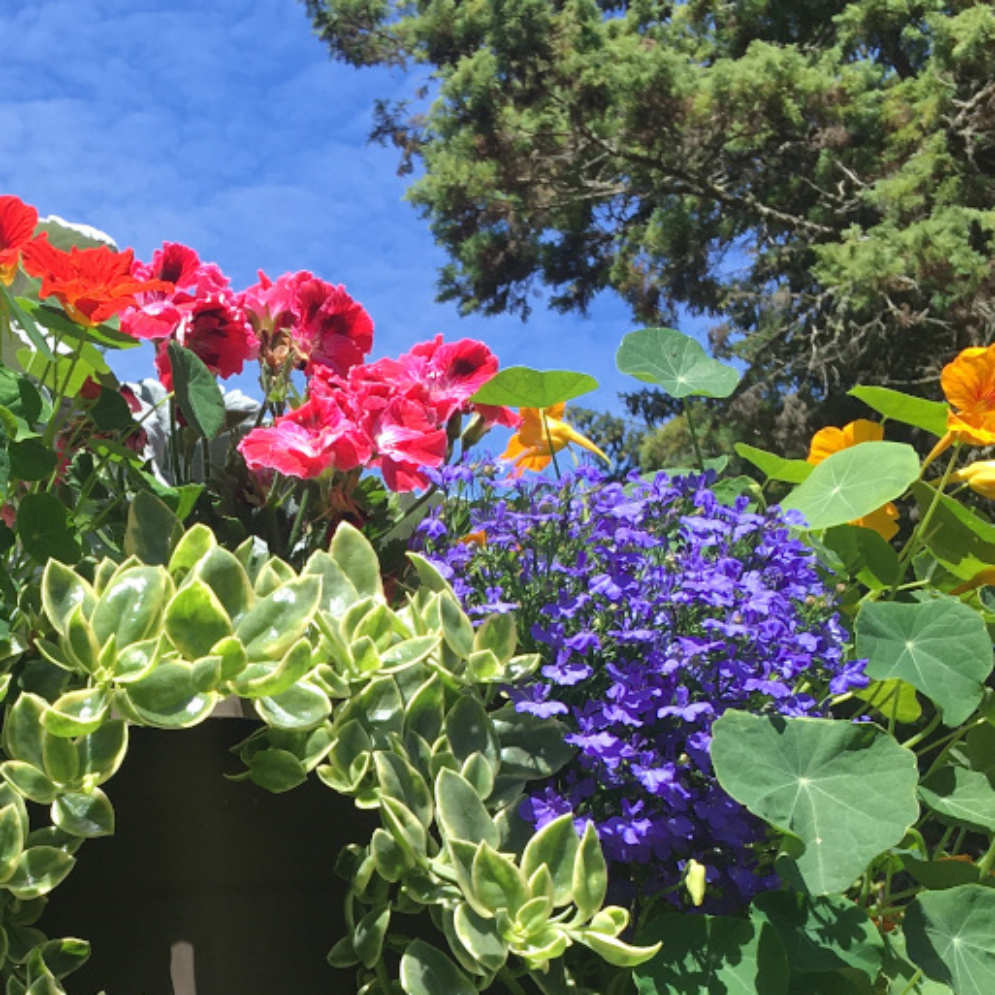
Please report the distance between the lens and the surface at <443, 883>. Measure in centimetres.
The surface at <443, 883> sits about 86.1cm away.
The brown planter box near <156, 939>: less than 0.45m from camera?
nope
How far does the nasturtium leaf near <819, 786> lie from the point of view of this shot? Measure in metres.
Looks like 0.891m.
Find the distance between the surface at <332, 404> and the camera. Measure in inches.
Approximately 38.5in.
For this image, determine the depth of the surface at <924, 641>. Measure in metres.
0.951m or so.
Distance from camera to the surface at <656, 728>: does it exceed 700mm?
yep
